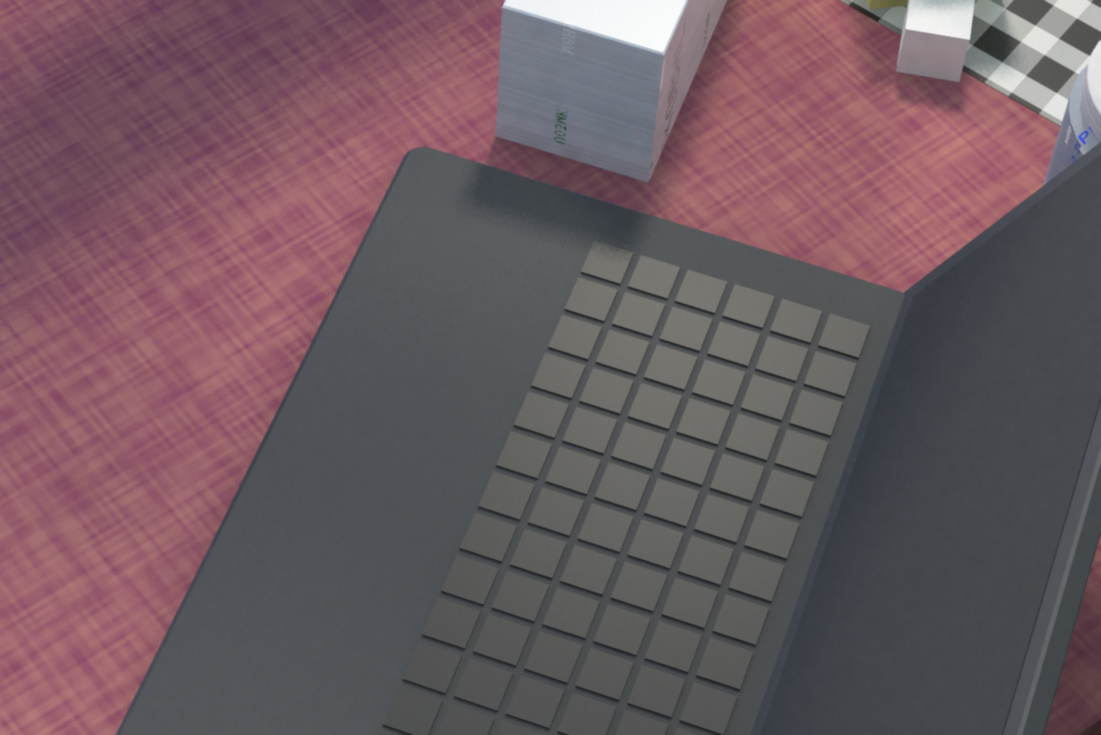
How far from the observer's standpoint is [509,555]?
3.401ft

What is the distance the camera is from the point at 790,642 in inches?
39.97

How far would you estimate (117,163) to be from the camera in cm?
114.6

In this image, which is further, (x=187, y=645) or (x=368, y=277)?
(x=368, y=277)

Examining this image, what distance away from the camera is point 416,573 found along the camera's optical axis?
103.1 cm

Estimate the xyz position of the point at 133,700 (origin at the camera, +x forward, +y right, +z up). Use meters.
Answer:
(0.998, -0.143, -0.114)

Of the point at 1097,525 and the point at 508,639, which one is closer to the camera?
the point at 1097,525

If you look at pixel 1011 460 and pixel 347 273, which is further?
pixel 347 273

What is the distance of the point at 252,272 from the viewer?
1119 mm

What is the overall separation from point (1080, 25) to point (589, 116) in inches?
8.91

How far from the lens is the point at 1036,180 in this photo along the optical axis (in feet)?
3.822

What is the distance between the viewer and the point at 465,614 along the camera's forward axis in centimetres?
102.1

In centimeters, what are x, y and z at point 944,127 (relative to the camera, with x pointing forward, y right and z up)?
(117.9, 16.0, 9.7)

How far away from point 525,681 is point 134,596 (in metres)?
0.145

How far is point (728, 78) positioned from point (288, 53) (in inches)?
7.09

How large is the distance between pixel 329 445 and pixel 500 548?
76 mm

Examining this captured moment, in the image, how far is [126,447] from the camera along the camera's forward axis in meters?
1.070

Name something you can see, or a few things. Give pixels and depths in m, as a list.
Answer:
- block [935,38]: 1.174 m
